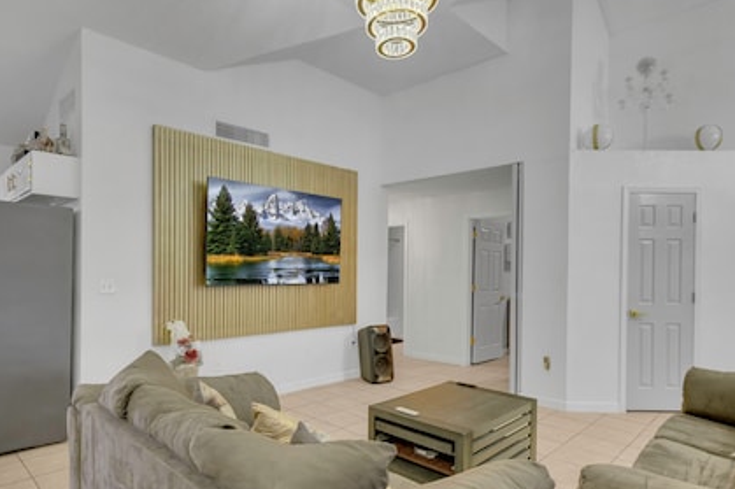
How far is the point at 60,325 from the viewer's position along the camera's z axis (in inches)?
122

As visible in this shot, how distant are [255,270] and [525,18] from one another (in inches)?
140

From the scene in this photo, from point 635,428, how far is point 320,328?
2.99 m

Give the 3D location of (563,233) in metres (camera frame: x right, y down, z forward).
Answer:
(1.78, -0.08, 4.36)

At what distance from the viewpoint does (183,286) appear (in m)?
3.74

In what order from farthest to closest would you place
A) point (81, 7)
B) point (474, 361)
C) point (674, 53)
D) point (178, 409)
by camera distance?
point (474, 361), point (674, 53), point (81, 7), point (178, 409)

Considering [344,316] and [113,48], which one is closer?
[113,48]

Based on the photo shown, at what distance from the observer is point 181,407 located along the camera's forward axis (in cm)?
131

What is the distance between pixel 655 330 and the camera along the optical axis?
435 centimetres

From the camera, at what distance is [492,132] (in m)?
4.86

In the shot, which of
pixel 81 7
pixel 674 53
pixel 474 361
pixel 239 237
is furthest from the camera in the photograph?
pixel 474 361

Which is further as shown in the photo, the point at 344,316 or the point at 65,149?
the point at 344,316

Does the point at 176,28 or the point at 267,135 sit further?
the point at 267,135

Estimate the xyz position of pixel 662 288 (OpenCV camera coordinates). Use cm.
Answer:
(266, 42, 437)

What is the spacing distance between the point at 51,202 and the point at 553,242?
14.5 ft

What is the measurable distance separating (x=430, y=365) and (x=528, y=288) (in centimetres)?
224

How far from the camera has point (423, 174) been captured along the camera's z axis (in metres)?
5.34

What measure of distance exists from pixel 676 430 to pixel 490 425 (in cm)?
97

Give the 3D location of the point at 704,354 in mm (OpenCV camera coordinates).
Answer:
(2996, 1014, 4286)

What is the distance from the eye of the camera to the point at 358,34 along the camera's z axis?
4.35 metres

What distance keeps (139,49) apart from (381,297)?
3.65 meters

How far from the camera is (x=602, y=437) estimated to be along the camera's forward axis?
3.55 meters

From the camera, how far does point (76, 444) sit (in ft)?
5.40
